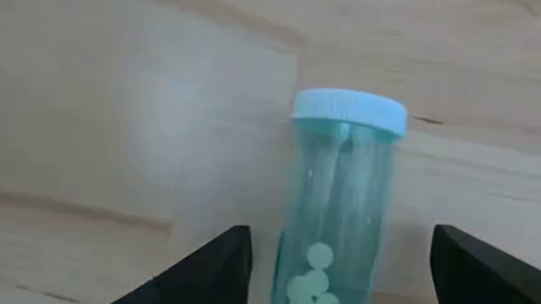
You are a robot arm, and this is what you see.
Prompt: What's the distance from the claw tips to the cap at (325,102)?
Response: Approximately 36 mm.

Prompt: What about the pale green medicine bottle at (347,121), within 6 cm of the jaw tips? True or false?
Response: True.

